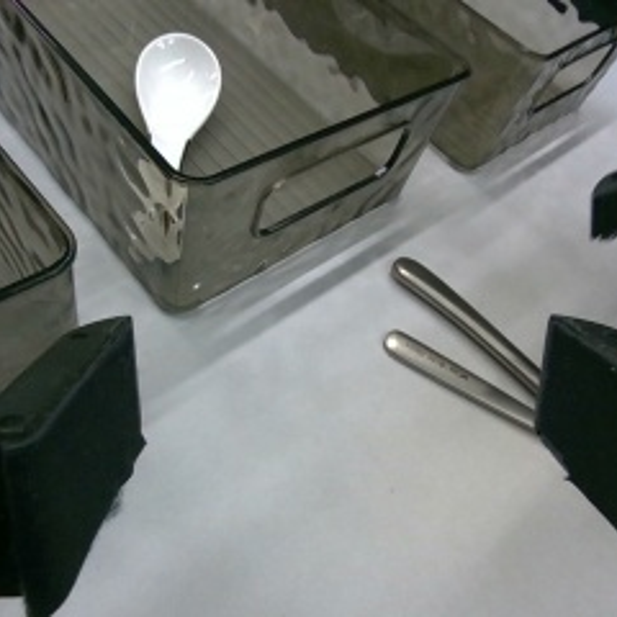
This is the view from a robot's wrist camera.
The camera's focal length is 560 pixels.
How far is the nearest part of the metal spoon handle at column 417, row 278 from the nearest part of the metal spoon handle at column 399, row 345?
0.008 m
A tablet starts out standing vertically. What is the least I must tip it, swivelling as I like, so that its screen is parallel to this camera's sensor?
53°
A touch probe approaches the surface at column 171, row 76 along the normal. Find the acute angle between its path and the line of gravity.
16°
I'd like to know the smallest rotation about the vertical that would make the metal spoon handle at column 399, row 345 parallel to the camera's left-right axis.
28°
